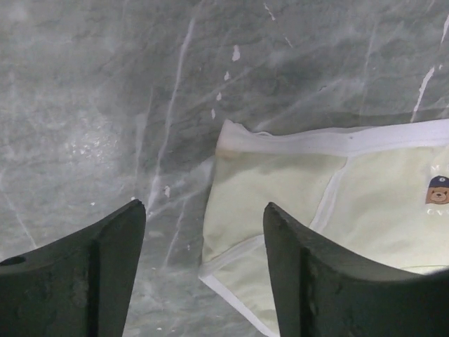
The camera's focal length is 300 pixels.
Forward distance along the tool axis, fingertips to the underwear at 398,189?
Approx. 1.2 in.
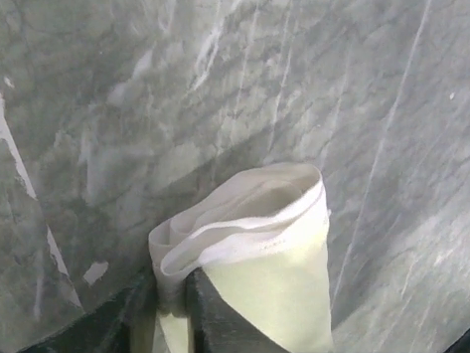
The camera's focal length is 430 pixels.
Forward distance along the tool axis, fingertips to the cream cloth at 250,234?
Approx. 0.3 in.
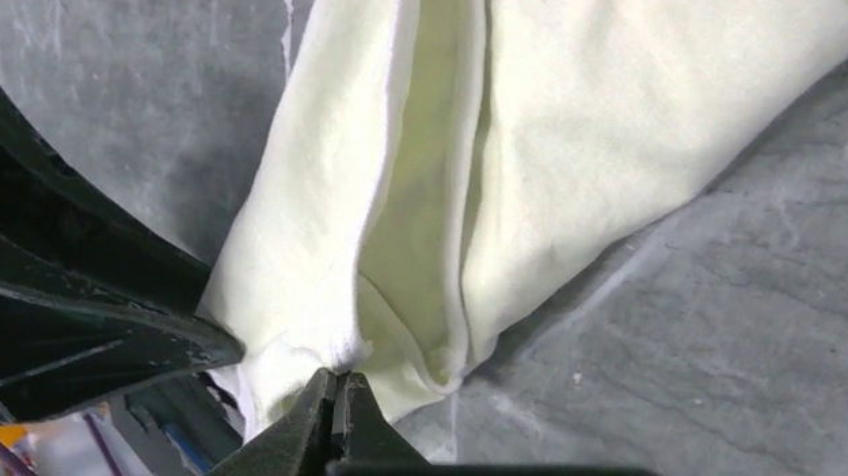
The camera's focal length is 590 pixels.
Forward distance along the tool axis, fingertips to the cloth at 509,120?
Approx. 0.8 in.
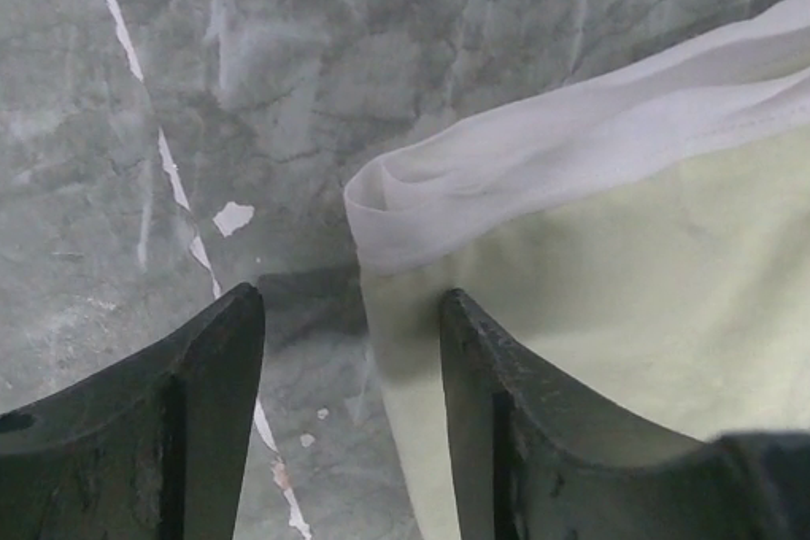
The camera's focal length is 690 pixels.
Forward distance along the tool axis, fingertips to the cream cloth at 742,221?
Approx. 0.4 in.
